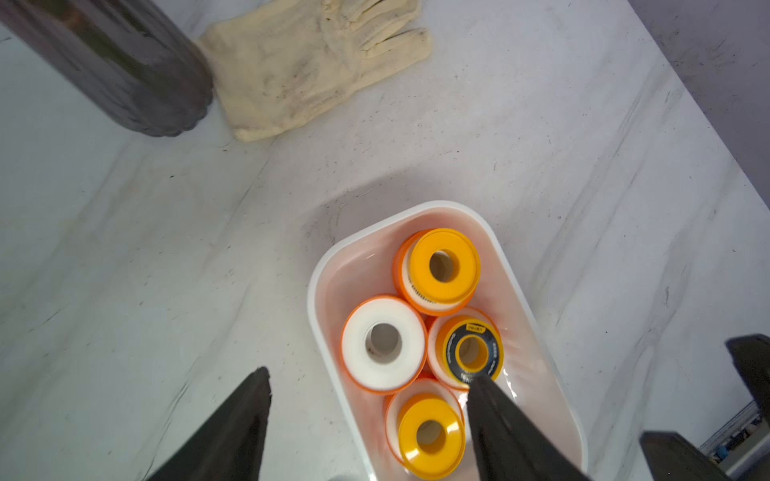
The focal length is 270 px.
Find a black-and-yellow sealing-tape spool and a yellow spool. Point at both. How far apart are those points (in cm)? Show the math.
Black-and-yellow sealing-tape spool: pixel (469, 344), depth ≈ 24.1 cm
Yellow spool: pixel (445, 263), depth ≈ 23.2 cm
Offset in the image plane ≈ 7.3 cm
Depth offset = 24.1 - 23.2 = 0.9 cm
Distance = √(offset in the image plane² + depth offset²) = √(7.3² + 0.9²) = 7.4 cm
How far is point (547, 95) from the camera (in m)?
0.322
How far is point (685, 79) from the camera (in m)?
0.373
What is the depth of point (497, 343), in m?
0.236
